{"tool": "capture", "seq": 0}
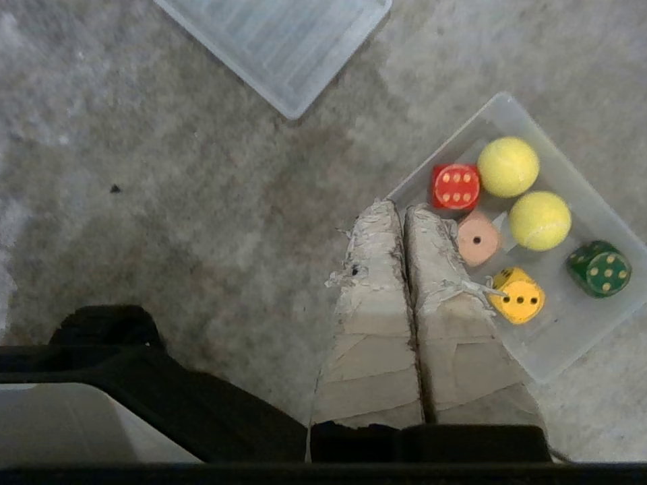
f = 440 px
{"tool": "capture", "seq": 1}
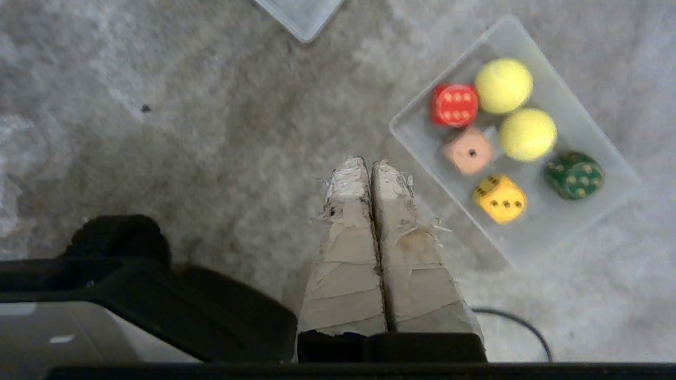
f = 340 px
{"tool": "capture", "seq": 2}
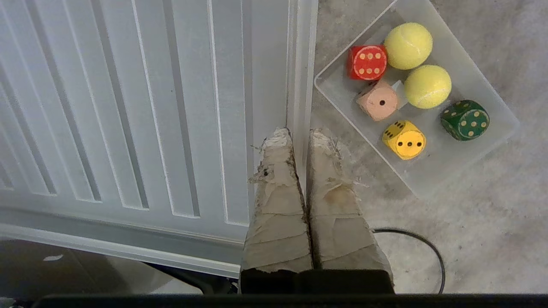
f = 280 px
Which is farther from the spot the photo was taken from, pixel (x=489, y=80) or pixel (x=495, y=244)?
Pixel (x=495, y=244).
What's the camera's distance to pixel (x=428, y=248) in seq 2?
55.0 cm.
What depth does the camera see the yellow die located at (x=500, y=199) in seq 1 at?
42.6 cm.
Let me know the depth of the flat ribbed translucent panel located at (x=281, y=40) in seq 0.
51.4 cm.
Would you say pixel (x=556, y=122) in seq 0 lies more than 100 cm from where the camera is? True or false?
False.
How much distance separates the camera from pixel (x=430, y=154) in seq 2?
48.3 cm.
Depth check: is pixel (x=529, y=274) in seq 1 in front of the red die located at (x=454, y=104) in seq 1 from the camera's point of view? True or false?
False.
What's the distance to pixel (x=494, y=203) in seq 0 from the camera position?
48.7 cm.
